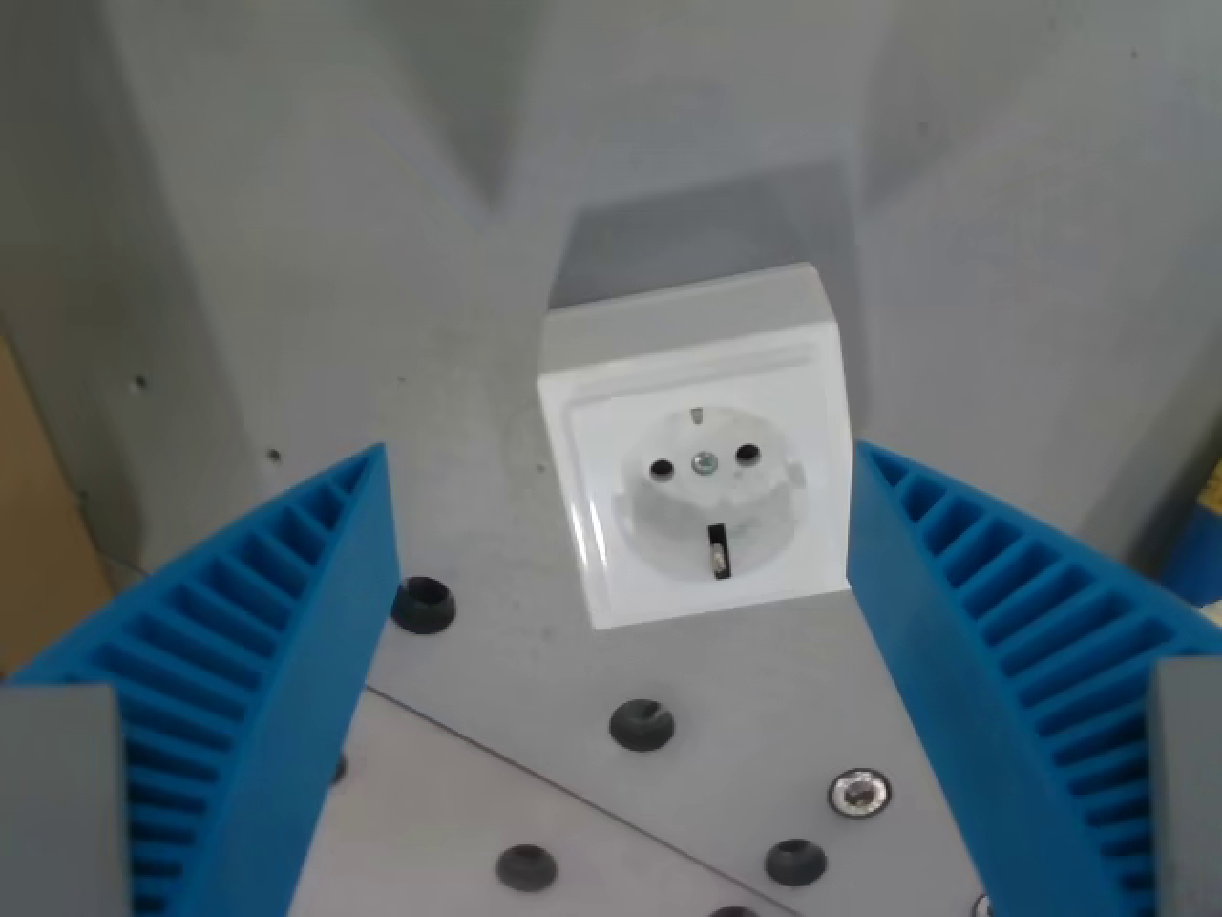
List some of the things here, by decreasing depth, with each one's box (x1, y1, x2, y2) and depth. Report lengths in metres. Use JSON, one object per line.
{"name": "silver metal screw", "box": [829, 768, 890, 818], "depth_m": 0.333}
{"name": "brown cardboard box", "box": [0, 338, 113, 672], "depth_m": 0.276}
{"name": "white power socket", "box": [538, 266, 852, 629], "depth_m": 0.246}

